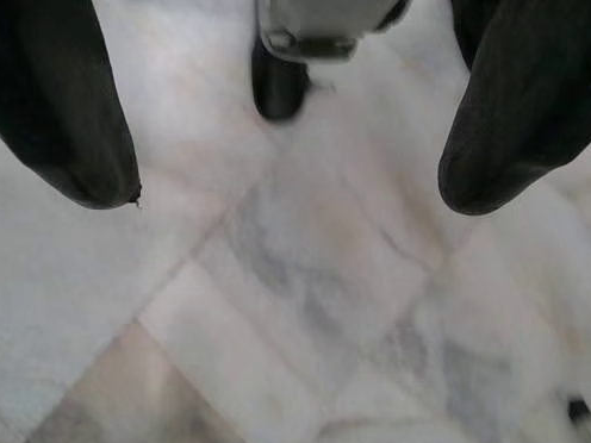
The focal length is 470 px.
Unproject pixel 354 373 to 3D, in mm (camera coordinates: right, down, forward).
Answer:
(82, 212, 669)

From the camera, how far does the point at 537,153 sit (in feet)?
0.251

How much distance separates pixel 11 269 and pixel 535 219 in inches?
27.73

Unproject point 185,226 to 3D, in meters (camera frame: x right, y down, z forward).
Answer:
(-0.142, 0.007, 0.615)

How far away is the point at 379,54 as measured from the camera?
0.625 m

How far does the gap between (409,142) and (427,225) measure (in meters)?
0.115

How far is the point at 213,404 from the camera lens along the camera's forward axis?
64.7 cm

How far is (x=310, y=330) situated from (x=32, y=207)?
391 millimetres

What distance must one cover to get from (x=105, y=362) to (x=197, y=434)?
159 millimetres

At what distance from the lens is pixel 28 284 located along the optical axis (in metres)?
0.599

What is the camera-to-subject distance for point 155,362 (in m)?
0.630

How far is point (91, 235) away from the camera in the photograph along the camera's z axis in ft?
1.975

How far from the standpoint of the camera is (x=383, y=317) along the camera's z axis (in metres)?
0.666

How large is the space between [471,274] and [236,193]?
0.345 meters

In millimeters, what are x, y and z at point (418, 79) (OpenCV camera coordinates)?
(160, -185, 636)

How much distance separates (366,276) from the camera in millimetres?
657

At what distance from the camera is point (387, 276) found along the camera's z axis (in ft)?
2.170

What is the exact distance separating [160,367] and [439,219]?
16.76 inches
